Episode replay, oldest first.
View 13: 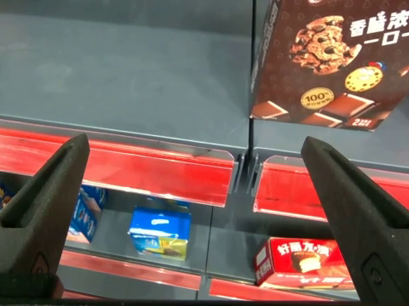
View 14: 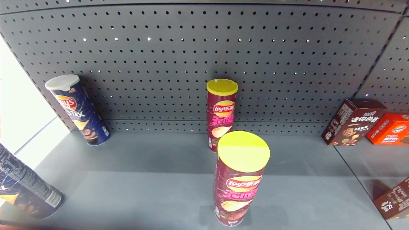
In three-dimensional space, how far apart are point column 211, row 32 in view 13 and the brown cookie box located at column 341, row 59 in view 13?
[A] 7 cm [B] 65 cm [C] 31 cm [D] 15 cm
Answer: D
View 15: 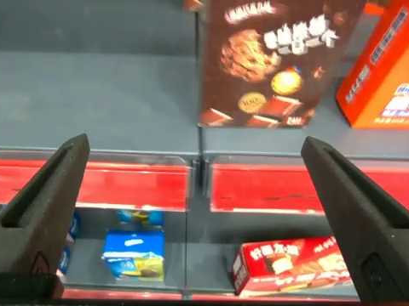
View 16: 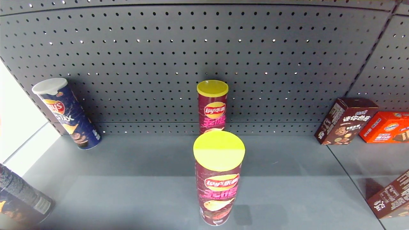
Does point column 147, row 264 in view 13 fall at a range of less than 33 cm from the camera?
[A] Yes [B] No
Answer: B
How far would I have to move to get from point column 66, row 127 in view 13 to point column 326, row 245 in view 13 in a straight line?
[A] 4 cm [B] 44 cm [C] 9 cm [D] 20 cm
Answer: B
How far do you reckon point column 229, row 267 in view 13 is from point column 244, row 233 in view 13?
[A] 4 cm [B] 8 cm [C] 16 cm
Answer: B
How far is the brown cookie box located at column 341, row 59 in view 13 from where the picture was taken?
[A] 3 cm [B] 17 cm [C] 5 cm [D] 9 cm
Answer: B
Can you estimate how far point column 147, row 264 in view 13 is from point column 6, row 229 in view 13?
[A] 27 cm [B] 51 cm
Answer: B
